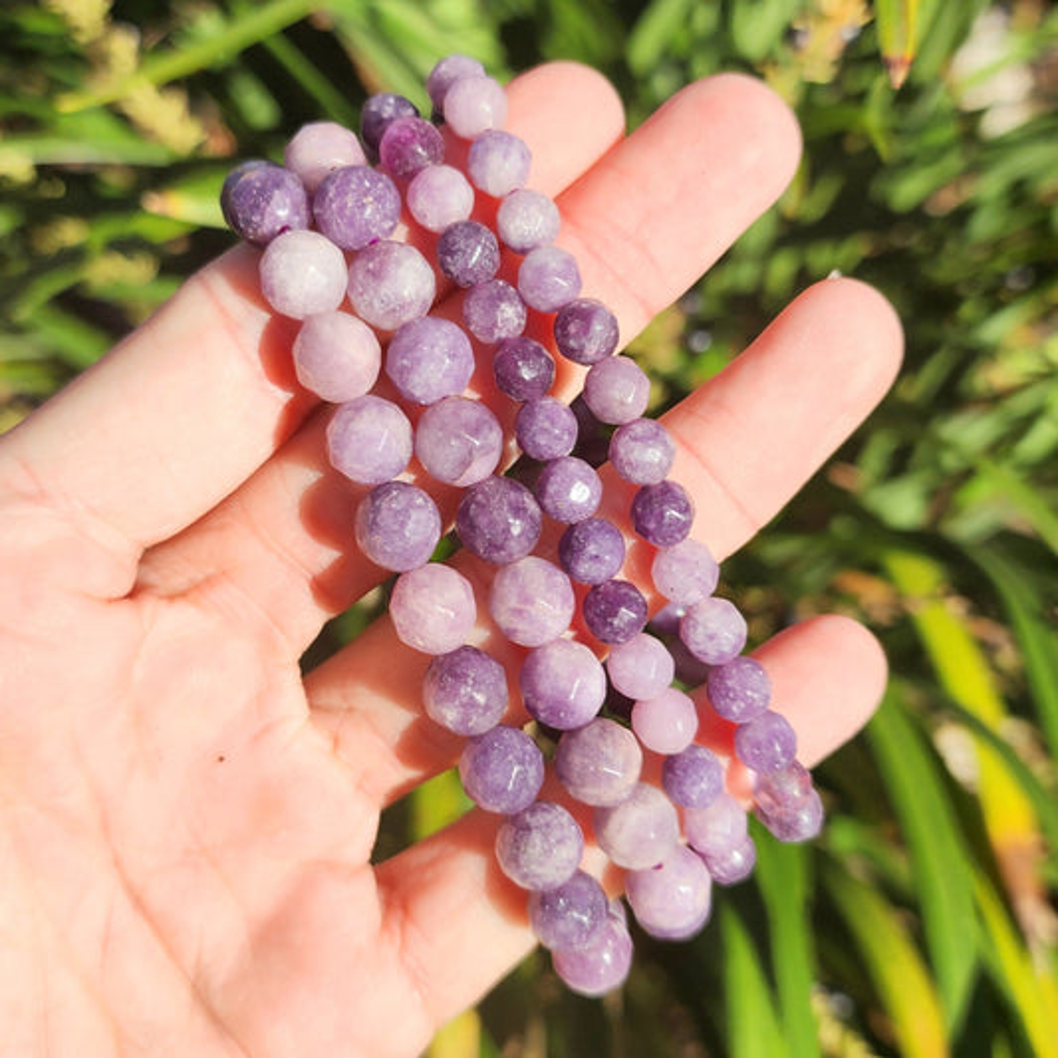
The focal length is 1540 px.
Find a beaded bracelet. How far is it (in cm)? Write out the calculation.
Location: (507, 517)
Edge pixels: (364, 112), (689, 929)
Size in the image = √((689 − 364)² + (929 − 112)²) = 879 px
Real size ≈ 8.1 cm
Depth = focal length × real size ÷ size in the image = 1540 × 8.1 ÷ 879 = 14.2 cm
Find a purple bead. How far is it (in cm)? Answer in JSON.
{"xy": [356, 207], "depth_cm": 14.0}
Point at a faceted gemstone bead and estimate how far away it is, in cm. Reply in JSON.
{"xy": [336, 356], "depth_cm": 13.6}
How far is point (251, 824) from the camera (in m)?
0.139
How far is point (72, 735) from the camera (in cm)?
13.5
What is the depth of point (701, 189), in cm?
15.5
